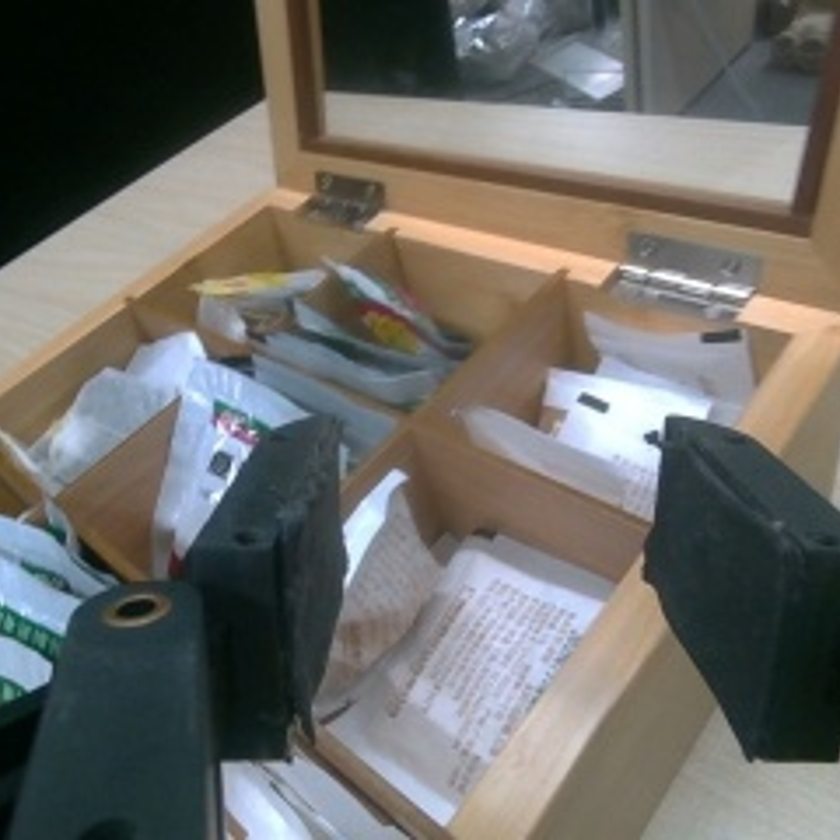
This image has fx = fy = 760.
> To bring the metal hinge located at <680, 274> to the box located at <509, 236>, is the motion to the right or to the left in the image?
Left
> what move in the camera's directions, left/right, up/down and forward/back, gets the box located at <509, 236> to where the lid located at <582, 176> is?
2.1 centimeters to the right, 1.5 centimeters up, 1.4 centimeters back
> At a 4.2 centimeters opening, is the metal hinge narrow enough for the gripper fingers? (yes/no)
Yes
